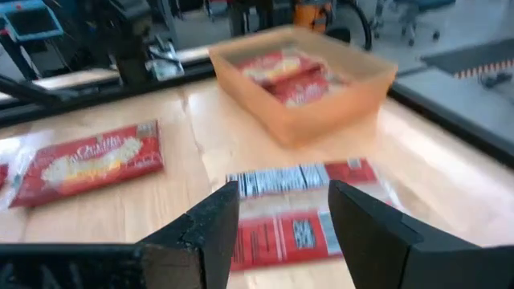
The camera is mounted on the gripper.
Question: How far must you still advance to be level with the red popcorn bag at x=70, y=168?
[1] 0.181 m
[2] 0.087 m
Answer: [1]

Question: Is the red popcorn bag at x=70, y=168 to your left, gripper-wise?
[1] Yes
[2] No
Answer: [1]

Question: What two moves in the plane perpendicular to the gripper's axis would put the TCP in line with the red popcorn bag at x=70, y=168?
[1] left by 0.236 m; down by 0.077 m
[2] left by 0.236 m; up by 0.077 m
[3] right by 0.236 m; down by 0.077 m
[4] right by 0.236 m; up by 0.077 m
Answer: [1]

